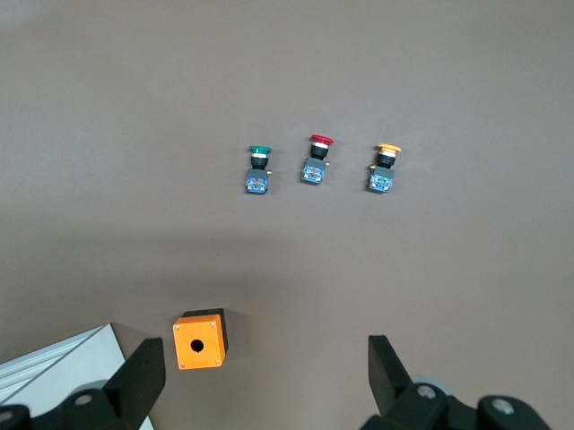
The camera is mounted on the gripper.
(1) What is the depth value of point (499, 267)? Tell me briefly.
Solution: Close to 23.9 inches.
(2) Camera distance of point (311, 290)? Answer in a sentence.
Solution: I'd estimate 24.4 inches.
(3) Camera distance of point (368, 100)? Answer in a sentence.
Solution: That's 23.1 inches.
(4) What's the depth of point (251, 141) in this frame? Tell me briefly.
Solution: Looks like 23.5 inches.
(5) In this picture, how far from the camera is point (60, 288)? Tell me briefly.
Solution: 24.8 inches.
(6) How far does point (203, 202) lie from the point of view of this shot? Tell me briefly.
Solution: Depth: 24.0 inches.
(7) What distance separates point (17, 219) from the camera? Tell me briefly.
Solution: Around 24.4 inches.
